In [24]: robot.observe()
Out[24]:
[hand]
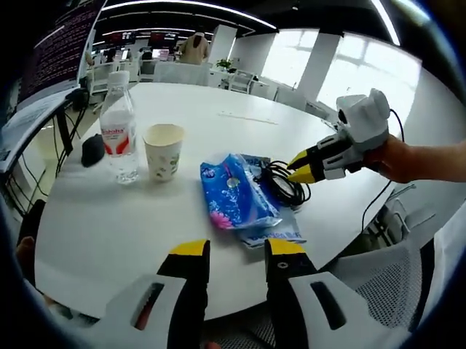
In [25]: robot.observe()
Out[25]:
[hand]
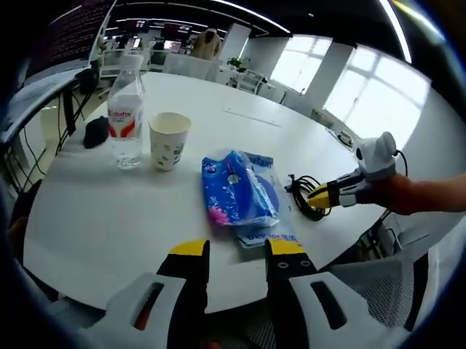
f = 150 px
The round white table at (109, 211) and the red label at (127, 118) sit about 12 centimetres from each other.
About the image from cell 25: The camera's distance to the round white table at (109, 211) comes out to 15 centimetres.
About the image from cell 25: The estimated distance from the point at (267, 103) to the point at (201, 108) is 67 centimetres.
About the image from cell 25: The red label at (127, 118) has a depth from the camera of 15 centimetres.
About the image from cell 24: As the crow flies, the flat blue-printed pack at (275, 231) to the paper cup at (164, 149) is 20 centimetres.
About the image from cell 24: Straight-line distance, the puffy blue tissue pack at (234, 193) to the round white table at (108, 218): 20 centimetres.
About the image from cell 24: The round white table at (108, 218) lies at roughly 15 centimetres from the camera.
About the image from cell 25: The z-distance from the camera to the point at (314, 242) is 24 centimetres.
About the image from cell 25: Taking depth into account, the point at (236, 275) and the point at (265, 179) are 20 centimetres apart.
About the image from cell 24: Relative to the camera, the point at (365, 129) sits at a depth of 14 centimetres.
